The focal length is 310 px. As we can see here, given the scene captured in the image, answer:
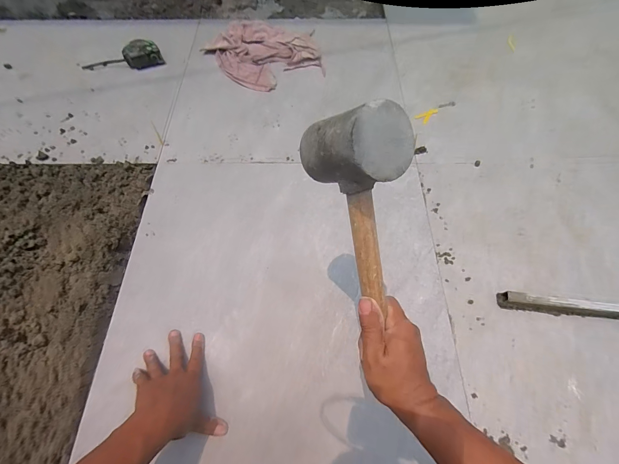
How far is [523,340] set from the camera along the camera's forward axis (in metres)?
0.52

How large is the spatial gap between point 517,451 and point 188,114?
0.92 m

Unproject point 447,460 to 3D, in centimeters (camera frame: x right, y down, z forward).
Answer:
(11.9, 19.8, 26.7)

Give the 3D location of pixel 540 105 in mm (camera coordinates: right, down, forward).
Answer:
(573, -312, 765)

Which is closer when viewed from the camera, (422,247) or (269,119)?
(422,247)

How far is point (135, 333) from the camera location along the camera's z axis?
0.54m

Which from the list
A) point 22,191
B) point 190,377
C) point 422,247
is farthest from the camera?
point 22,191

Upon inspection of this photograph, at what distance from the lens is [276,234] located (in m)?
0.63

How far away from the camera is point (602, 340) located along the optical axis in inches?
20.34

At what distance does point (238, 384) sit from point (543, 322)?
0.53 m

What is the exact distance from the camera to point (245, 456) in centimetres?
45.2

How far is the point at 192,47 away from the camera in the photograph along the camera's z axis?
0.90 meters

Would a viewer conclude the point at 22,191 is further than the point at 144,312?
Yes

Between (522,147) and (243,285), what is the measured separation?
693mm

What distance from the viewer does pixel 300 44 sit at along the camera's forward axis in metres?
0.89

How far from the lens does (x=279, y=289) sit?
1.894 ft

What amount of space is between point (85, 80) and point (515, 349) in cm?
116.7

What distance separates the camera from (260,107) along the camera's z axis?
31.12 inches

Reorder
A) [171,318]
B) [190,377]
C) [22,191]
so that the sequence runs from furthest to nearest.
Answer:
[22,191] > [171,318] > [190,377]

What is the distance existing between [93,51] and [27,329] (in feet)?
2.59

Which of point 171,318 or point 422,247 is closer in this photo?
point 171,318

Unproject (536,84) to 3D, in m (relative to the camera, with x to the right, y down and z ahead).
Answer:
(0.581, -0.378, 0.791)

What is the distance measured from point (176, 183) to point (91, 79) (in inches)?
17.82
